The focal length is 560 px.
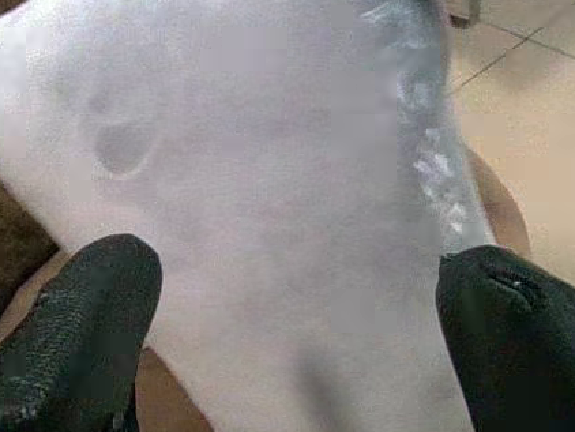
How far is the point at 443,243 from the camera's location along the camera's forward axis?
299 millimetres

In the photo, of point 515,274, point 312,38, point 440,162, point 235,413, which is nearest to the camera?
point 515,274

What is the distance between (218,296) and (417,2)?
0.574 ft

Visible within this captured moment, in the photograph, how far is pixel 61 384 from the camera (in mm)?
61

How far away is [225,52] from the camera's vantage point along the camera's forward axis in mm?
243

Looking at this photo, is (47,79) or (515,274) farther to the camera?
(47,79)

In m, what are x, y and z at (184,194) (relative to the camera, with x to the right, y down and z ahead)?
(-0.050, -0.011, 0.272)

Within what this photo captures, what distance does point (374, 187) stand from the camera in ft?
0.895

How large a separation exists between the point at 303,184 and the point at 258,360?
0.120 metres

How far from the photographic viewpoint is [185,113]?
0.835ft

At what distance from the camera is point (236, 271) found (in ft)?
0.962

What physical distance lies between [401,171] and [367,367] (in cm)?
12.8

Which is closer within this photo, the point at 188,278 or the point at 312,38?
the point at 312,38

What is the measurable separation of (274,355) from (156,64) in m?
0.177

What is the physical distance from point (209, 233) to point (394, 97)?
0.365 feet

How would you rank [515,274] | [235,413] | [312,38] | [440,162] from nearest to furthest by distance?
[515,274] → [312,38] → [440,162] → [235,413]

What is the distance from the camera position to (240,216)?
27.6 cm

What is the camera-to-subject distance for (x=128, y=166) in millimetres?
269

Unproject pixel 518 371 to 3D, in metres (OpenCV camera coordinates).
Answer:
(0.032, 0.022, 0.079)

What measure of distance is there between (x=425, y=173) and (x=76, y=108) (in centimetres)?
17.1

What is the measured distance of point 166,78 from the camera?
0.817ft

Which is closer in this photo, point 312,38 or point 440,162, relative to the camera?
point 312,38

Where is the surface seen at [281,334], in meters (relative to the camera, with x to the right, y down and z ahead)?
(-0.003, 0.068, 0.317)
